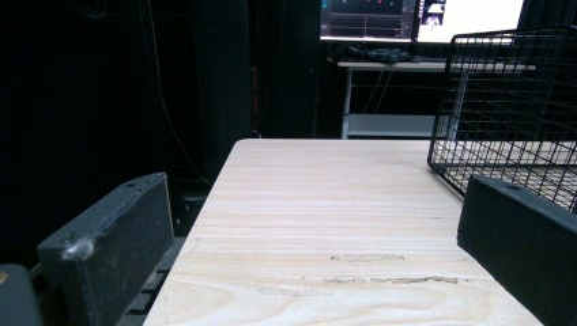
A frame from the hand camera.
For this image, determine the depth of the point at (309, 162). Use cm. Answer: 41.6 cm
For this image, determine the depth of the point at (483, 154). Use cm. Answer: 46.5 cm
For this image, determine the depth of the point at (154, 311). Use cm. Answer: 18.2 cm
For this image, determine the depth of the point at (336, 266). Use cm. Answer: 22.1 cm
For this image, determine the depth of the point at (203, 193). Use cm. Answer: 163.5 cm
